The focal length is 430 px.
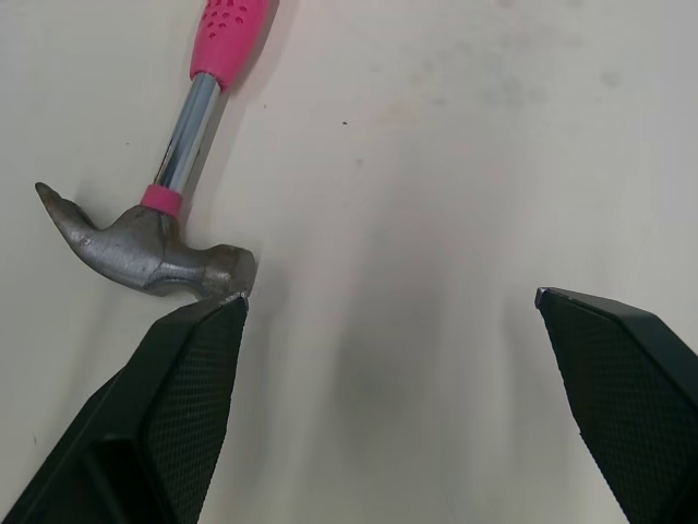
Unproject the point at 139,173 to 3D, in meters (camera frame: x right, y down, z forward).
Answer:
(-0.072, -0.031, 0.144)

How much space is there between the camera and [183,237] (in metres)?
0.138

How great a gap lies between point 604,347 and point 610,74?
0.376 ft

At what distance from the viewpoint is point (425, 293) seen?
0.128m

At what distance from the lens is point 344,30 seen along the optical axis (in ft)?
0.513

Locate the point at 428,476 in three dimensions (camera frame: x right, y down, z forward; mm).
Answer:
(20, 56, 114)

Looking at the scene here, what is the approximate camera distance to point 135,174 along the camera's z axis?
14.4cm

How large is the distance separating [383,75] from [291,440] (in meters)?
0.122

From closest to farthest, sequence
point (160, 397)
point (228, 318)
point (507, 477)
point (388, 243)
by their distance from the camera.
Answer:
point (160, 397) < point (228, 318) < point (507, 477) < point (388, 243)

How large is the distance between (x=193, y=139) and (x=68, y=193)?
0.047 m

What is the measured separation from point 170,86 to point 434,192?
0.102 m

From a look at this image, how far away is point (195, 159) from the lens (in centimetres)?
14.2

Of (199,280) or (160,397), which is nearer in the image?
(160,397)

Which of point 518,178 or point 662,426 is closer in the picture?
point 662,426

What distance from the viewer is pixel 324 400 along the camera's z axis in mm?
122

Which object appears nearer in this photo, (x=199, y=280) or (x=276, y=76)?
(x=199, y=280)

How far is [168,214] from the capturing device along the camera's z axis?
0.431 ft

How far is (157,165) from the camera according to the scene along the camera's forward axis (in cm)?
14.7

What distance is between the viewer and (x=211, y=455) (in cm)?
7.8

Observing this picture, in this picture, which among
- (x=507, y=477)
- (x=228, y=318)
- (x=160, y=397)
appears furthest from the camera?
(x=507, y=477)

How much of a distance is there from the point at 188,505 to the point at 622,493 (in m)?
0.071

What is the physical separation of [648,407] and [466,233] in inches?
2.98

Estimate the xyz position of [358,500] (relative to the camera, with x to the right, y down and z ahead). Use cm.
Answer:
(0.1, 6.2, 11.3)
